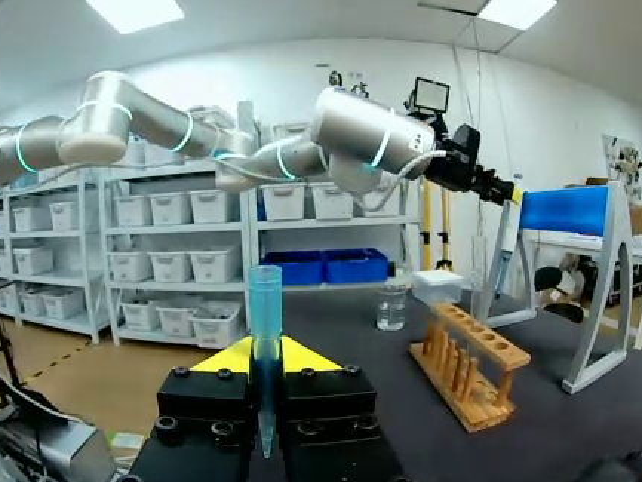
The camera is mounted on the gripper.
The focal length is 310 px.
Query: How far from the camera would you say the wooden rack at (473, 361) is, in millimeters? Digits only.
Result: 313
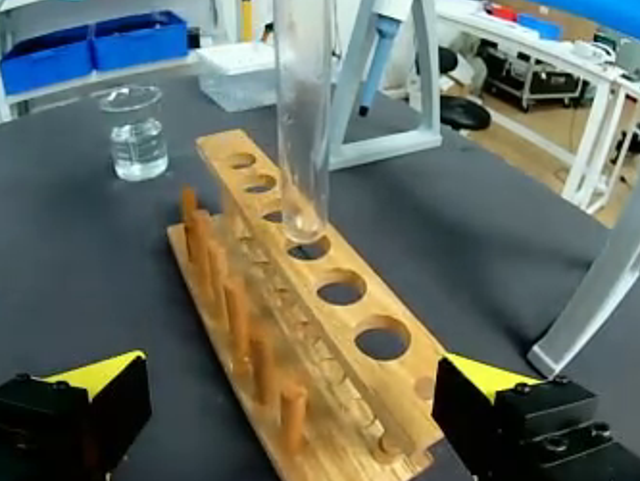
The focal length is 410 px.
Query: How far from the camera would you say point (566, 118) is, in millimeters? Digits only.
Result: 2906
